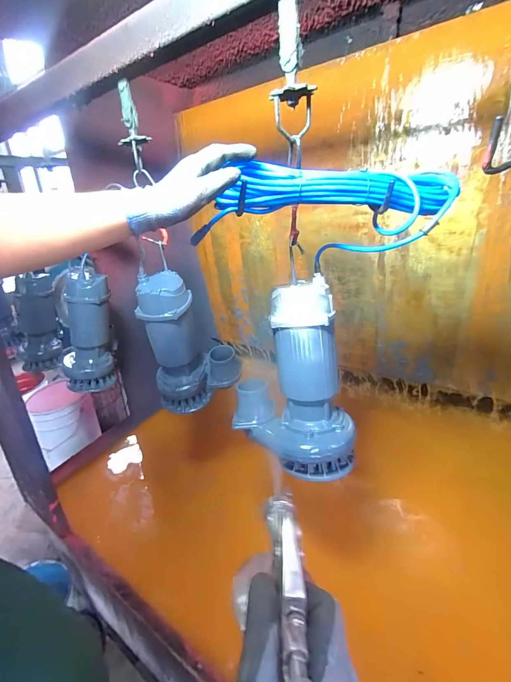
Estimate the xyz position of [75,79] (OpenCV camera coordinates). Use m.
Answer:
(-0.414, -0.601, 0.623)

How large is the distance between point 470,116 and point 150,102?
1.473 meters

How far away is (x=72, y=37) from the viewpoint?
0.841m

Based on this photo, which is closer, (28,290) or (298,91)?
(298,91)

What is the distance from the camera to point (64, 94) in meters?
0.641

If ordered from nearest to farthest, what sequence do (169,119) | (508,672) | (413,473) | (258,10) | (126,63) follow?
(258,10), (126,63), (508,672), (413,473), (169,119)

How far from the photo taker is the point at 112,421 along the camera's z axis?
1.779 meters

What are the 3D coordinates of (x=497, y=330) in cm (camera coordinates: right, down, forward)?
(82.4, -6.0, 117.2)

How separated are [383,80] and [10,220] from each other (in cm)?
121.5

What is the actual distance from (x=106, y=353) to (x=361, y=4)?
143.9 centimetres

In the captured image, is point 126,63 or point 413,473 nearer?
point 126,63

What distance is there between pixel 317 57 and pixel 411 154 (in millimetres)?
631

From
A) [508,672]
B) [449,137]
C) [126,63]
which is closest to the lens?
[126,63]

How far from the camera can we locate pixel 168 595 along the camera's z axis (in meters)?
1.134

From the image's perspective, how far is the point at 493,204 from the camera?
38.97 inches

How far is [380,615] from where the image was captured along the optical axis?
0.995 m

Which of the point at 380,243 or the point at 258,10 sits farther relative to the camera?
the point at 380,243

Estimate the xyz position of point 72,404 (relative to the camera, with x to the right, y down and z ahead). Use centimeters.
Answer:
(-90.5, 28.2, 155.9)

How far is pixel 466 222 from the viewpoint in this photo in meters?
1.036

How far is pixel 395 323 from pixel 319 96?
0.904 m

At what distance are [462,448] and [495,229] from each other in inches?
31.08

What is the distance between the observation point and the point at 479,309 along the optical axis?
1165 mm

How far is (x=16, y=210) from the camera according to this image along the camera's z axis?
352mm
